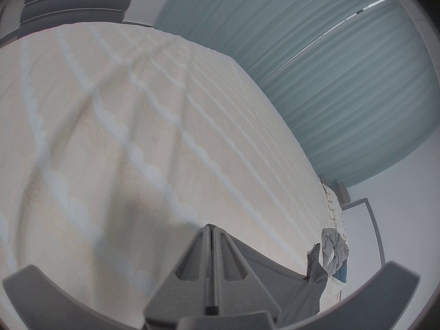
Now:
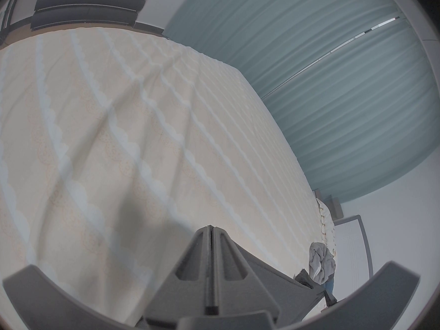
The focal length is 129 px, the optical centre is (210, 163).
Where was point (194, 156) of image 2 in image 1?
[194, 138]
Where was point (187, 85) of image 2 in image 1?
[180, 69]
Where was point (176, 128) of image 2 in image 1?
[170, 109]
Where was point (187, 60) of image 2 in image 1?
[178, 47]
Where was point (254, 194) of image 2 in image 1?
[263, 179]
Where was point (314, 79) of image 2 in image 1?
[311, 62]
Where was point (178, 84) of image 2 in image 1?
[170, 68]
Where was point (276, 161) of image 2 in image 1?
[280, 145]
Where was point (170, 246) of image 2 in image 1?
[171, 244]
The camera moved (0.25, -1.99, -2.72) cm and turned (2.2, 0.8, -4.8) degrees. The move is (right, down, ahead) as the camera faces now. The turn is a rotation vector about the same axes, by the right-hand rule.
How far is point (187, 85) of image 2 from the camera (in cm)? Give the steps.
Same point in image 1: (180, 69)
Lens distortion: too large to triangulate
Depth ~ 28.6 cm
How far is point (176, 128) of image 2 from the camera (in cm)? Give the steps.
Same point in image 1: (170, 109)
Lens distortion: too large to triangulate
Depth ~ 20.8 cm
